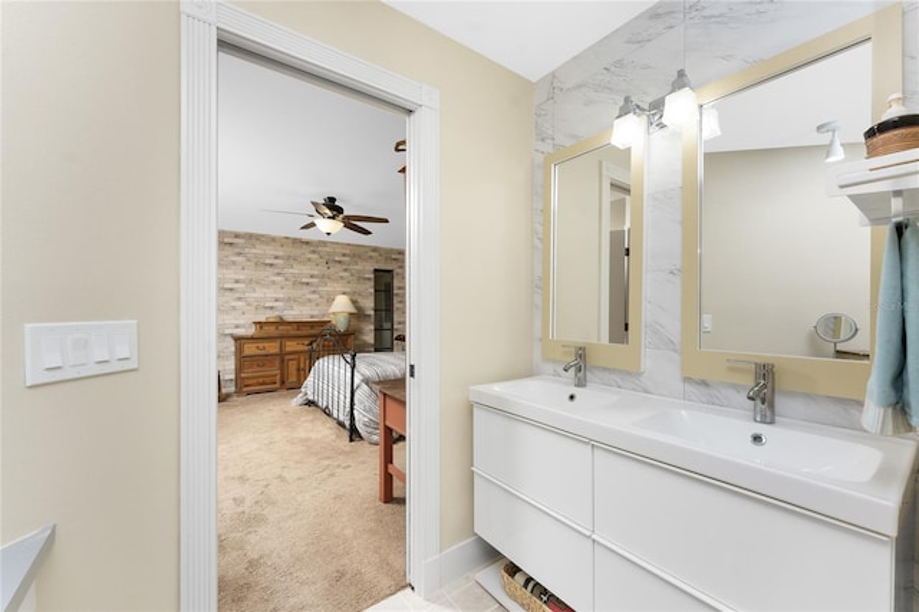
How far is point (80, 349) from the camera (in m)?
0.898
